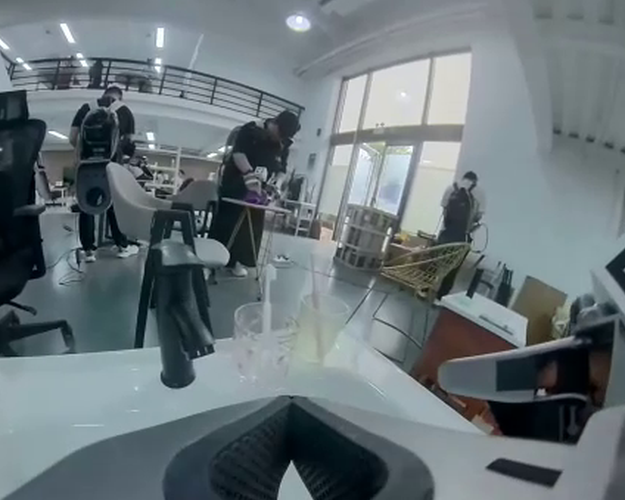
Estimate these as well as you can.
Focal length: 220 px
Seen from the camera, of the spot at (260, 168) and the spot at (493, 269) the further one is the spot at (493, 269).
The camera sees the spot at (363, 173) at a depth of 4.9 meters.
In this image, the depth of the spot at (295, 362) is roughly 0.3 meters.
The image puts the spot at (114, 366) at a depth of 0.2 meters.
Measured from the camera, the spot at (230, 105) is 4.9 meters away.
The distance of the spot at (230, 105) from the spot at (363, 173) is about 3.6 meters.
